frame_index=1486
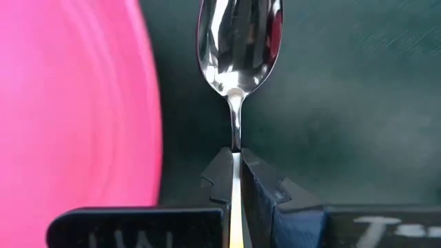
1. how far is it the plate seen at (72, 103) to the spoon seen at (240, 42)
approx. 3.4 in
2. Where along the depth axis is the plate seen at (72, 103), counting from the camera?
approx. 4.4 in
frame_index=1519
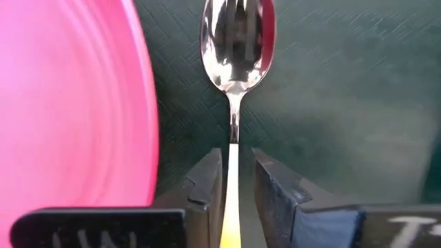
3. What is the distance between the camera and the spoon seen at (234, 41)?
approx. 4.1 in
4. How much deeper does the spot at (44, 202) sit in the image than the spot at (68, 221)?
approx. 3.4 in
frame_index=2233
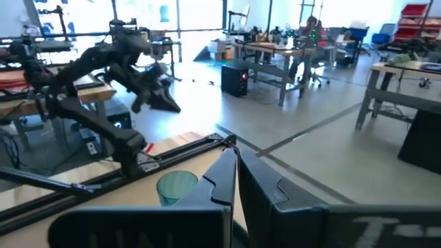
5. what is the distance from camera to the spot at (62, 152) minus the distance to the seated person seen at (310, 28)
approx. -57.0 in
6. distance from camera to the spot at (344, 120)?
approx. 133.6 in
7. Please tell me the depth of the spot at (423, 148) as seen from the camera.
approx. 92.5 in
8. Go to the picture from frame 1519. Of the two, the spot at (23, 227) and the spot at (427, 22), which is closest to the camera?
the spot at (23, 227)
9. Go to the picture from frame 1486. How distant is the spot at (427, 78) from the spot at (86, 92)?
approx. 6.6 in
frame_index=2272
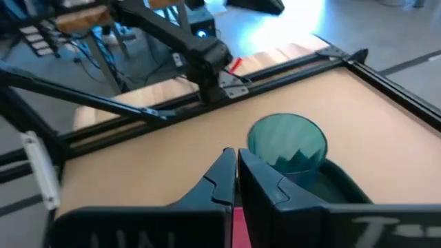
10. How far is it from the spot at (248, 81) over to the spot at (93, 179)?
approx. 16.4 in
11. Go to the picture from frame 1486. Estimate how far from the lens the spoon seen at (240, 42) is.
approx. 3.6 in
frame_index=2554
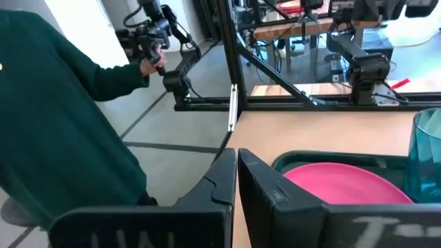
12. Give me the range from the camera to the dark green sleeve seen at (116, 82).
approx. 25.5 in
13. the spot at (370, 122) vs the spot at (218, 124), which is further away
the spot at (218, 124)
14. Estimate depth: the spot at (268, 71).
approx. 26.4 in
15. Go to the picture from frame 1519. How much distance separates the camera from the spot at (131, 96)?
approx. 4.2 in
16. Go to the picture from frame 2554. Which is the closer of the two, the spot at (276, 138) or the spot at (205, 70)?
the spot at (276, 138)
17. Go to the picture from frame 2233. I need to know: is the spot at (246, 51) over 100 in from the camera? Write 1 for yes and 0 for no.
1
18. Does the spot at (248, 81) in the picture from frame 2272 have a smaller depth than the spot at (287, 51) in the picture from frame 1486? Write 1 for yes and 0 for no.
0
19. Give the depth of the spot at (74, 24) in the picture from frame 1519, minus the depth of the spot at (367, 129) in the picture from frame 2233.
-120.1 in
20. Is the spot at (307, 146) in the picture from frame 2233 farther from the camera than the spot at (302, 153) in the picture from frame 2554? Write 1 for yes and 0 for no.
1
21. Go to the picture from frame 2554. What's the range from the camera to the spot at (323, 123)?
approx. 25.1 in
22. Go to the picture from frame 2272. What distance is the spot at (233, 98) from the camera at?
approx. 21.4 in
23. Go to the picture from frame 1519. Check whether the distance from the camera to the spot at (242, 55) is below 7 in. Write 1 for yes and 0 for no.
1
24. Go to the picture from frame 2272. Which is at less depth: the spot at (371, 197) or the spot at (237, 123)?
the spot at (371, 197)
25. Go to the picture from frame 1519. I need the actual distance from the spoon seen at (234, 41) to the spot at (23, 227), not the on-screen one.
approx. 3.8 in
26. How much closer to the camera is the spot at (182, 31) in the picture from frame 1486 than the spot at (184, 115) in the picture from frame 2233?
126.2 in
